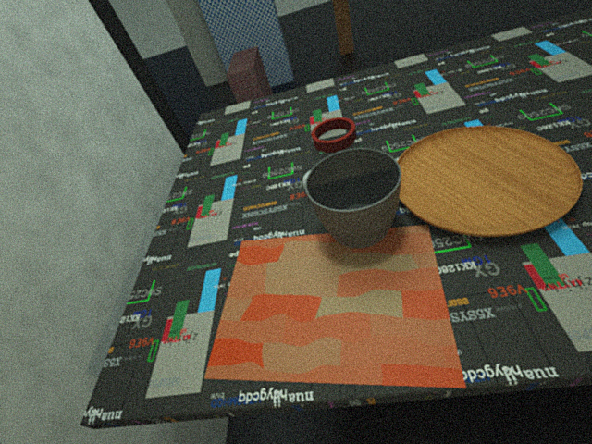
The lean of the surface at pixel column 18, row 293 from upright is 0 degrees.
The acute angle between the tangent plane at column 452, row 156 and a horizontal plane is 0 degrees.
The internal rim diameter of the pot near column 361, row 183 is 12 cm.
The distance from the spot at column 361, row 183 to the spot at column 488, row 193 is 18 cm.
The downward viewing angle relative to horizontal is 45 degrees.
